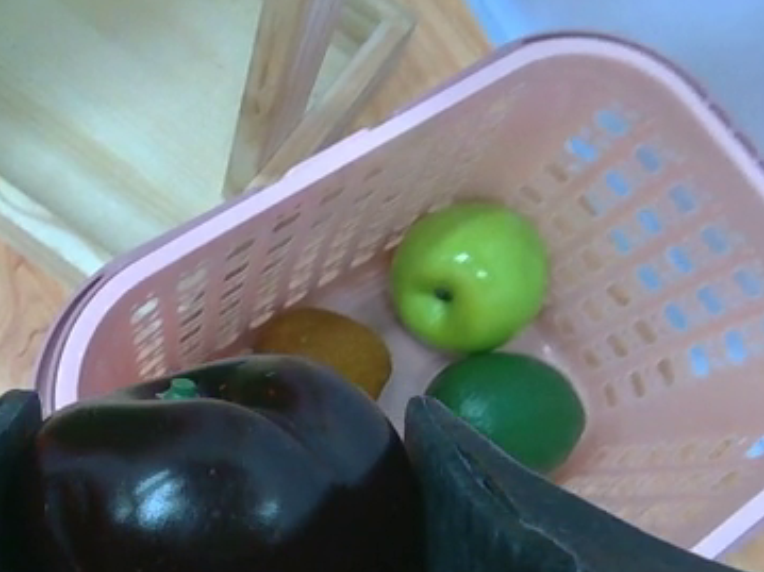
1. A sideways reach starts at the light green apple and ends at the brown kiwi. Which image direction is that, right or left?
left
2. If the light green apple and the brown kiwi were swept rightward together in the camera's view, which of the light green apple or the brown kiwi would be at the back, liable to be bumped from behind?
the brown kiwi
